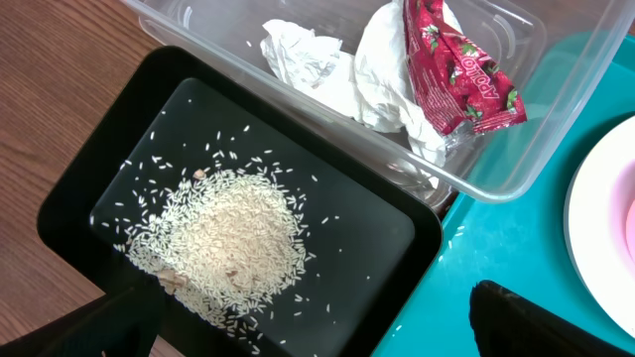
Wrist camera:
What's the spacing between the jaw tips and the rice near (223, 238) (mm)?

196

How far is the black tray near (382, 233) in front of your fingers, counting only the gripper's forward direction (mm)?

147

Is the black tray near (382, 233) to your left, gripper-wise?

No.

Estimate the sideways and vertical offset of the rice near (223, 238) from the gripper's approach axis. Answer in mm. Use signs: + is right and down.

[-80, 94]

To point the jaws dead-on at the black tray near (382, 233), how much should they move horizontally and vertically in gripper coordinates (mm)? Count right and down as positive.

[52, 84]

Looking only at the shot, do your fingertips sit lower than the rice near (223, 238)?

Yes.

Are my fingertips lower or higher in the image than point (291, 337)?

Higher.

